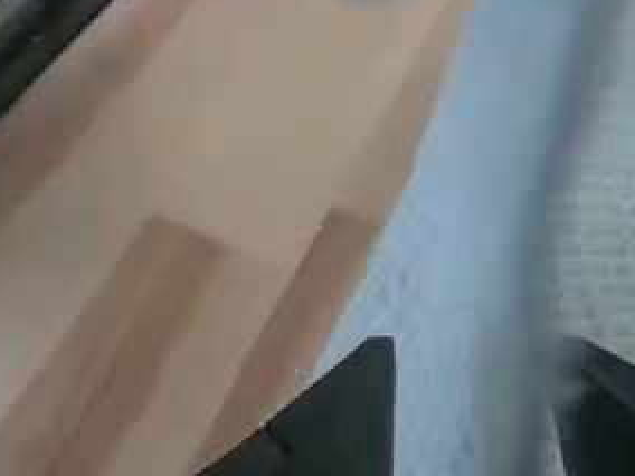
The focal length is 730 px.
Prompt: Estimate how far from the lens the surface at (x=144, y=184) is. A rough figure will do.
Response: 0.21 m.

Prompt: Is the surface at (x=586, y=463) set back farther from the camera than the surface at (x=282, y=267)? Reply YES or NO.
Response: NO.

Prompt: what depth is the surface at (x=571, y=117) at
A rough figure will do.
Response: 0.22 m.

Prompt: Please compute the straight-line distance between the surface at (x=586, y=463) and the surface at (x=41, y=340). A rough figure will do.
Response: 0.14 m.

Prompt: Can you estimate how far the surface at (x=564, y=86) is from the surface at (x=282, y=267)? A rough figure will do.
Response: 0.11 m.

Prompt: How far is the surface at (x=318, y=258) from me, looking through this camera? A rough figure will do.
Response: 0.21 m.

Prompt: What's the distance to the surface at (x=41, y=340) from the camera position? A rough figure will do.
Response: 0.19 m.

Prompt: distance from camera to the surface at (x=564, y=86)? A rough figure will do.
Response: 0.23 m.

